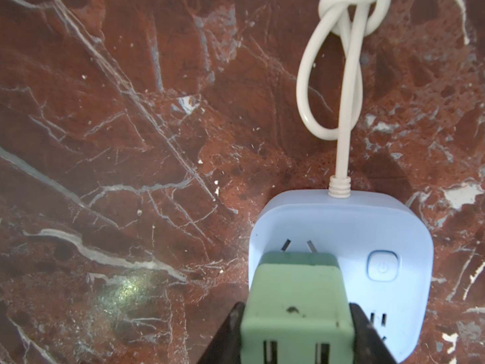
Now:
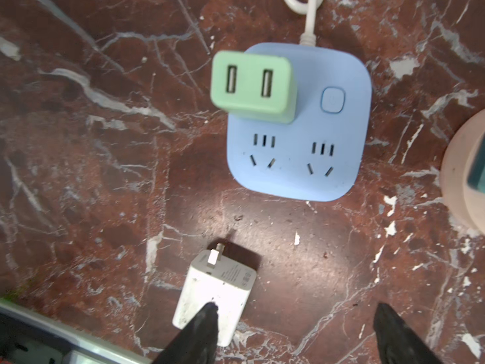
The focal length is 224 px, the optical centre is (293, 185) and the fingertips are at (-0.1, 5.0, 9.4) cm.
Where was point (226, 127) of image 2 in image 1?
[247, 275]
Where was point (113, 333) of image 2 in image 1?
out of view
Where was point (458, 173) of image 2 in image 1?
out of view
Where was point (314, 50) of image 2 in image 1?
[351, 208]
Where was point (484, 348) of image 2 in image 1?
out of view
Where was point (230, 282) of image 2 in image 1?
out of view
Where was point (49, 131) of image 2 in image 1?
[49, 291]
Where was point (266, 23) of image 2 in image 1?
[281, 160]
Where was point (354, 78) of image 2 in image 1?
[409, 237]
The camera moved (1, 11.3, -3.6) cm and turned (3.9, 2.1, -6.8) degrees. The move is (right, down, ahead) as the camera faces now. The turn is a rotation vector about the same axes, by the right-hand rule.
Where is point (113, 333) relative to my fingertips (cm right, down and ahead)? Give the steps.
Match in image 1: out of view, so can't triangulate
Estimated depth ≈ 23.6 cm
Right of the camera ≈ -19.0 cm
Down from the camera ≈ 14.6 cm
Offset = (right, down, depth) - fingertips = (-19.0, 14.6, 23.6) - (-0.1, 5.0, 9.4) = (-18.9, 9.6, 14.2) cm
Between the fingers? no
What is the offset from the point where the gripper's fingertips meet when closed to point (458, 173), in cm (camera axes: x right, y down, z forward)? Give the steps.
Match in image 1: out of view, so can't triangulate
Estimated depth ≈ 16.3 cm
Right of the camera = (x - centre x) · depth / focal length = (458 - 293) · 16.3 / 224 = 12.0 cm
Down from the camera = (y - centre y) · depth / focal length = (173 - 185) · 16.3 / 224 = -0.9 cm
Offset = (right, down, depth) - fingertips = (12.0, -0.9, 16.3) - (-0.1, 5.0, 9.4) = (12.1, -5.9, 6.9) cm
Between the fingers? no
